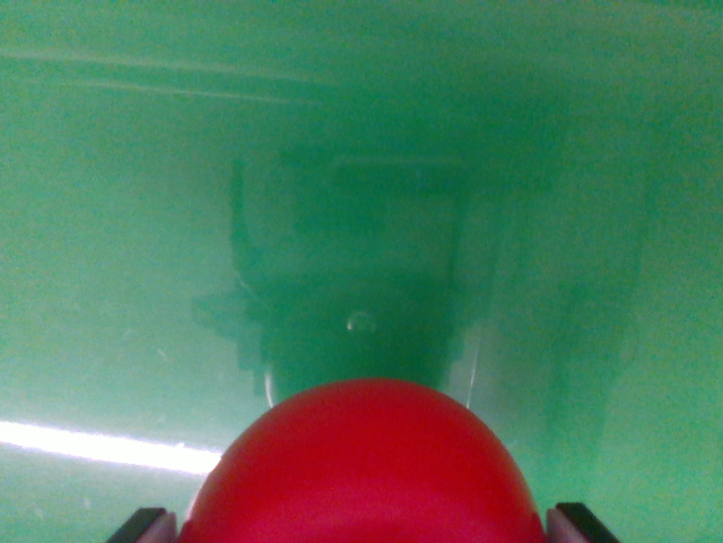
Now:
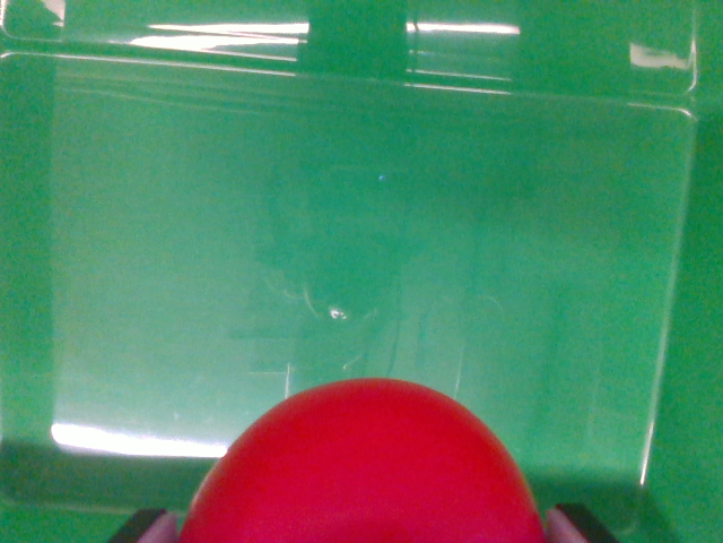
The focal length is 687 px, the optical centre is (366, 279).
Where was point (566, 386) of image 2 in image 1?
out of view
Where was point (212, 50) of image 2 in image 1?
out of view
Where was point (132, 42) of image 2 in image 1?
out of view
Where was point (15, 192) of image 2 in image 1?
out of view
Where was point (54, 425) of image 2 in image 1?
out of view
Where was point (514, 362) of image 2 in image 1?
[657, 411]
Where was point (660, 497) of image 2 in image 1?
out of view
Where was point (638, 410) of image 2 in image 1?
out of view
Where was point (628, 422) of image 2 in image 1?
out of view
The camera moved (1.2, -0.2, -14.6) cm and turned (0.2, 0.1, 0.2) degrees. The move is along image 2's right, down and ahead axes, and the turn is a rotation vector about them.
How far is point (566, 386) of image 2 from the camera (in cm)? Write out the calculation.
Same point in image 1: out of view, so can't triangulate
Depth by eye ≈ 36.4 cm
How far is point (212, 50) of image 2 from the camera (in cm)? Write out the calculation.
Same point in image 1: out of view, so can't triangulate
Depth by eye ≈ 32.8 cm
